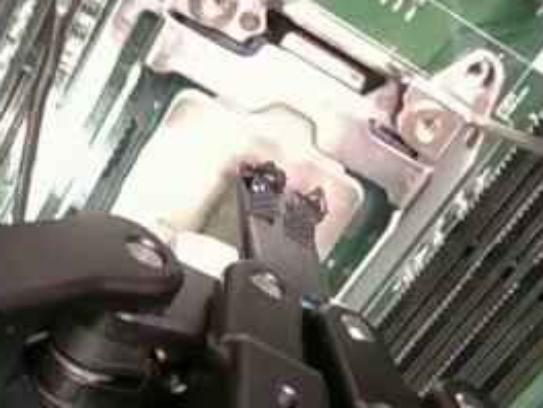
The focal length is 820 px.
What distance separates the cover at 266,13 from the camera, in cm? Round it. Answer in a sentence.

The camera sees the cover at 266,13 at a depth of 15 cm.

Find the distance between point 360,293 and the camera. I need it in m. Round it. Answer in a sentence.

Measured from the camera, point 360,293 is 0.18 m away.

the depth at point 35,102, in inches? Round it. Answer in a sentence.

Relative to the camera, point 35,102 sits at a depth of 6 in.

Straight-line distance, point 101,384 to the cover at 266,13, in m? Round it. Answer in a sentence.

The distance separating point 101,384 and the cover at 266,13 is roughly 0.08 m.

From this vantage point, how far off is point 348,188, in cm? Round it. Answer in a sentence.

Relative to the camera, point 348,188 sits at a depth of 16 cm.

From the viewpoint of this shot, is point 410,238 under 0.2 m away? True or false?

true

